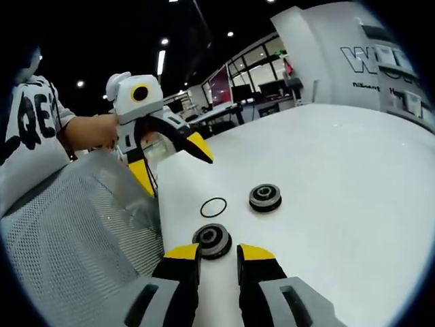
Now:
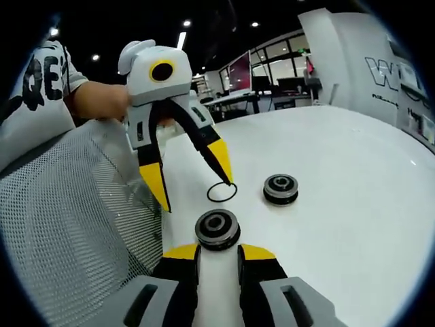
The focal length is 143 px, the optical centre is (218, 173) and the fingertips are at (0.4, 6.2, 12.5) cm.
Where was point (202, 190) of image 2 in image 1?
[196, 207]
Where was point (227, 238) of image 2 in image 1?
[220, 248]
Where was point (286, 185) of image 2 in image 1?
[269, 194]
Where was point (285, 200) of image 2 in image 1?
[270, 207]
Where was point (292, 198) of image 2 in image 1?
[276, 204]
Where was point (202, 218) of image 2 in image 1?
[197, 233]
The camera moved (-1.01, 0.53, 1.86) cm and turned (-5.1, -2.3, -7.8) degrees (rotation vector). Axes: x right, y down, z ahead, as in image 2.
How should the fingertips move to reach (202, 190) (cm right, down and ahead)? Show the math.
Match in image 1: (196, 207)
Lens distortion: small
With the camera's turn undone = (196, 207) rotated by (5.1, 2.3, 7.8) degrees = (199, 191)
Parallax in x = 199 − 202 = -3 px, too small to triangulate
Estimated depth ≈ 21.2 cm
Right of the camera = (x − centre x) × depth / focal length = (202 − 218) × 21.2 / 143 = -2.4 cm
Down from the camera = (y − centre y) × depth / focal length = (190 − 173) × 21.2 / 143 = 2.5 cm
From the fingertips = (right, down, depth) − fingertips = (-2.4, 2.5, 21.2) − (0.4, 6.2, 12.5) = (-2.8, -3.7, 8.7) cm
Between the fingers? no
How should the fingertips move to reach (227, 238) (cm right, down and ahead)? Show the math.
Match in image 1: (220, 248)
Lens distortion: too large to triangulate
Estimated depth ≈ 11.6 cm
Right of the camera ≈ 0.8 cm
Down from the camera ≈ 5.7 cm
From the fingertips = (right, down, depth) − fingertips = (0.8, 5.7, 11.6) − (0.4, 6.2, 12.5) = (0.4, -0.5, -0.9) cm
Between the fingers? yes
